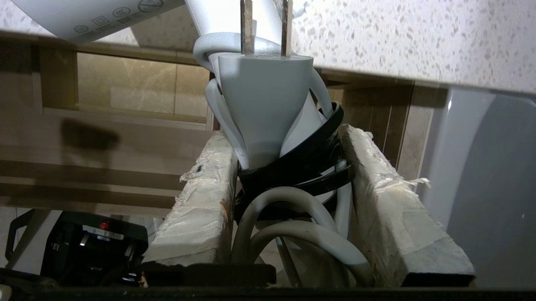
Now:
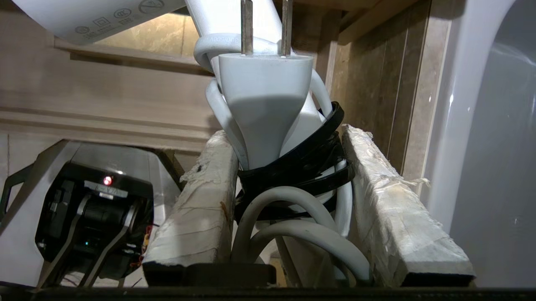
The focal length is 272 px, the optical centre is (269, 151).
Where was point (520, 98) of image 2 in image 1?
[508, 181]
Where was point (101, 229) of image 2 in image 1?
[102, 266]
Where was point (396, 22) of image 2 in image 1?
[382, 89]
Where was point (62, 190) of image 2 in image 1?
[63, 232]
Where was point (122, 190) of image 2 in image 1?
[118, 233]
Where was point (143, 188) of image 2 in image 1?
[138, 231]
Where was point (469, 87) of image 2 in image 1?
[452, 172]
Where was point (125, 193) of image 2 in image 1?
[121, 236]
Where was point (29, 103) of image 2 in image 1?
[26, 156]
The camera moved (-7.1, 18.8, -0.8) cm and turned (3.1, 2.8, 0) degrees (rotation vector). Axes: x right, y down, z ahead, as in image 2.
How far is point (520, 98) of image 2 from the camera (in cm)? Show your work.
Match in image 1: (508, 181)
Lens distortion: small
Without the rotation = (508, 181) rotated by (-3.1, -2.8, 0) degrees = (487, 194)
Parallax in y = 194 − 98 = 96 px
Pixels from centre = 194 − 151 = 43 px
Depth = (focal length × move down − pixels from centre × move ahead) ÷ parallax = (272 × 18.8 − 43 × (-0.8)) ÷ 96 = (5113.6 − (-34.4)) ÷ 96 = 5148 ÷ 96 = 53.6 cm
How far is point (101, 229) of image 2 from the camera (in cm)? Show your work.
Match in image 1: (102, 266)
Lens distortion: small
Without the rotation = (102, 266) rotated by (-3.1, -2.8, 0) degrees = (78, 288)
Parallax in y = 288 − 229 = 59 px
Pixels from centre = 288 − 151 = 137 px
Depth = (focal length × move down − pixels from centre × move ahead) ÷ parallax = (272 × 18.8 − 137 × (-0.8)) ÷ 59 = (5113.6 − (-109.6)) ÷ 59 = 5223.2 ÷ 59 = 88.5 cm
